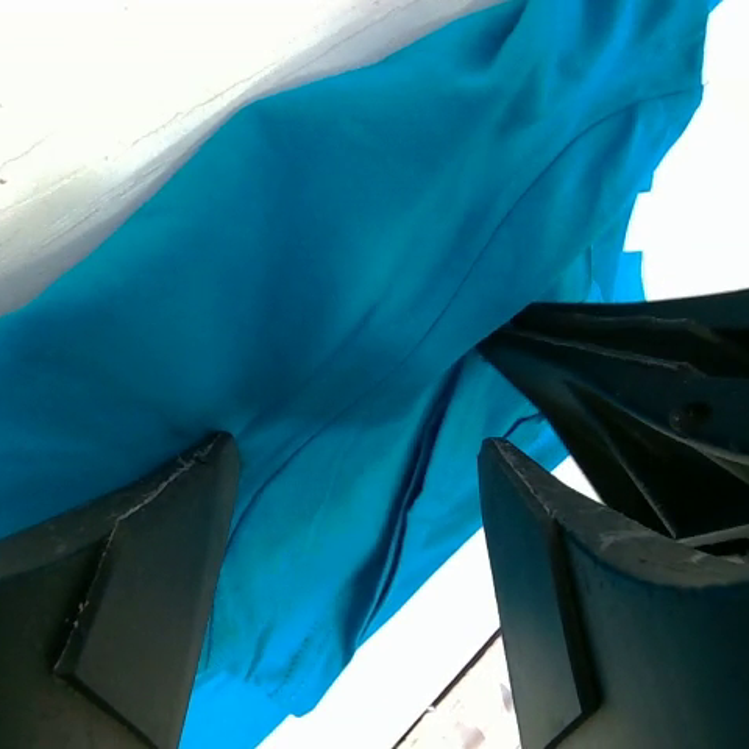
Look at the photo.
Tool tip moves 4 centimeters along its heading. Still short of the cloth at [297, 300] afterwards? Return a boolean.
False
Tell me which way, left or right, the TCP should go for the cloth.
left
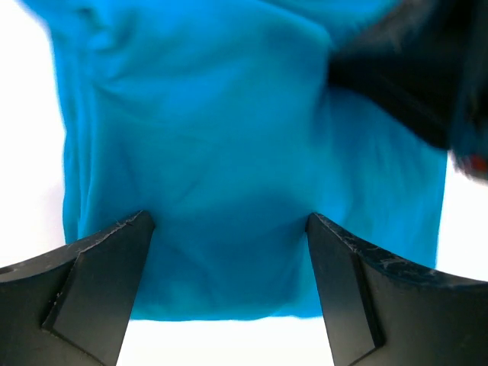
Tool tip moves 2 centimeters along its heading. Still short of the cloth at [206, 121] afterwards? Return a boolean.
True
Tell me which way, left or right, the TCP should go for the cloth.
left
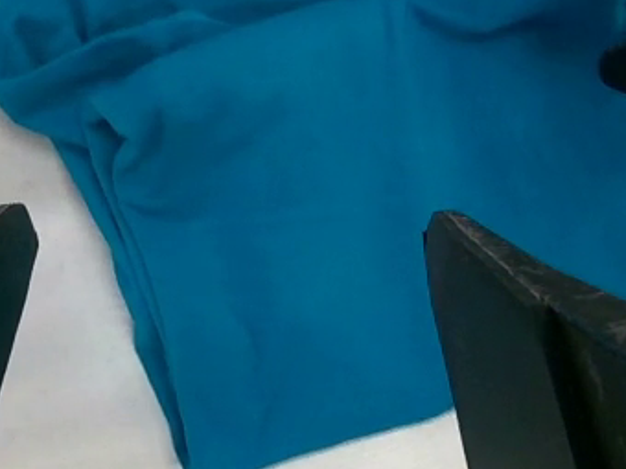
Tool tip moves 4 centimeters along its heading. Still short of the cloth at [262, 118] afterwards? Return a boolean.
True
